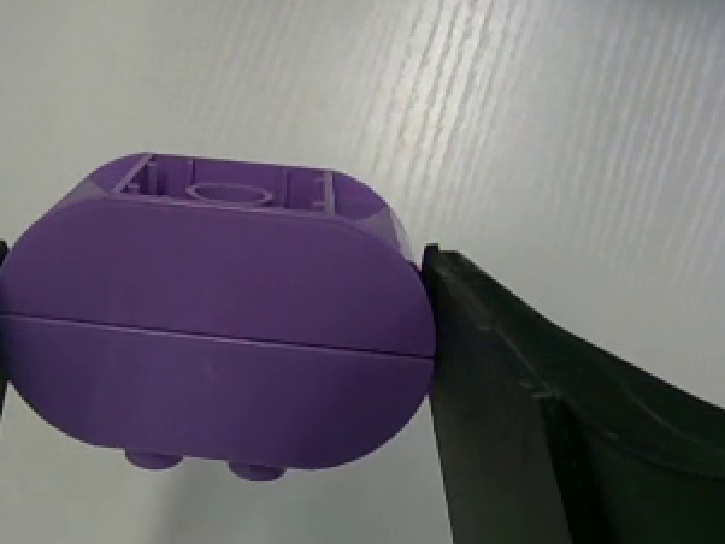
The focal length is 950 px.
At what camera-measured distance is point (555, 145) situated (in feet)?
0.997

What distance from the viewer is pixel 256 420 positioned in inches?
5.38

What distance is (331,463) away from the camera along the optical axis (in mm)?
140

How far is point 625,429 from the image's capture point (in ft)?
0.267

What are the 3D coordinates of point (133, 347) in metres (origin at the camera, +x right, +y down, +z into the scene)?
(-0.032, 0.011, 0.132)

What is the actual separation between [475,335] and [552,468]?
0.030 m

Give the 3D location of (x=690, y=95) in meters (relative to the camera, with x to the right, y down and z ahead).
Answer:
(0.101, -0.056, 0.301)

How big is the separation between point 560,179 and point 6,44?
194mm

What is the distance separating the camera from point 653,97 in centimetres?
30.1

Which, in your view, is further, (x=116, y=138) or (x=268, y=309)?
(x=116, y=138)

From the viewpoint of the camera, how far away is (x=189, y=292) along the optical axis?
13.0 centimetres

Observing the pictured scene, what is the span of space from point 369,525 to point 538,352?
22.1cm

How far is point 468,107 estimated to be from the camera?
305 mm

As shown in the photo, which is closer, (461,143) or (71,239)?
(71,239)

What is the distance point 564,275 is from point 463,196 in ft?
0.130

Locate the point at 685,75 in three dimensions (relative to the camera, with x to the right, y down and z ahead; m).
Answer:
(0.100, -0.062, 0.300)

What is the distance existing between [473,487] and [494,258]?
0.191 m

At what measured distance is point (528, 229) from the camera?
305mm

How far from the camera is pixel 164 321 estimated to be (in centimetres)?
13.1

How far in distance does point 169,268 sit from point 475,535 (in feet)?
0.169

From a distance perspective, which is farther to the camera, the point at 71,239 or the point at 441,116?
the point at 441,116

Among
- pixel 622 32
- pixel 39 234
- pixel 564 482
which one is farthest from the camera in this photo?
pixel 622 32

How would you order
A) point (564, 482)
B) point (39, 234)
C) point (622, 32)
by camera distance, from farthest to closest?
point (622, 32), point (39, 234), point (564, 482)
